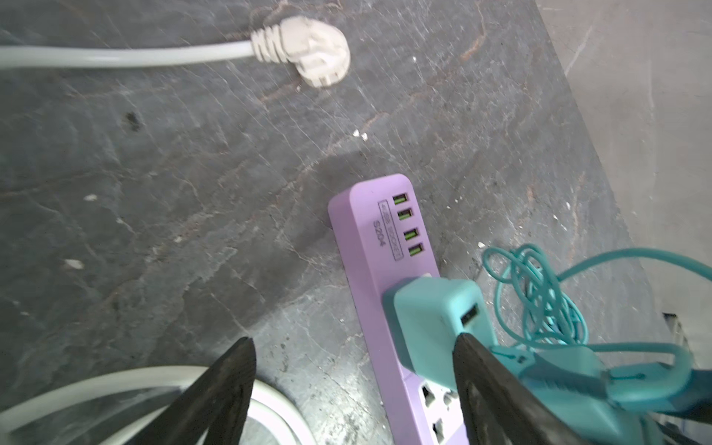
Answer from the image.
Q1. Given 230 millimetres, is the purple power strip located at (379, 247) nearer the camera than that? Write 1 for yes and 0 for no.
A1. 1

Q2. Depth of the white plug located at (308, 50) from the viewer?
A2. 140 millimetres.

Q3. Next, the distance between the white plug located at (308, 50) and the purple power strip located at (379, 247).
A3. Somewhere around 111 millimetres.

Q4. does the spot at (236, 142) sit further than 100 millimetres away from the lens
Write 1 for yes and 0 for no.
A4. 1

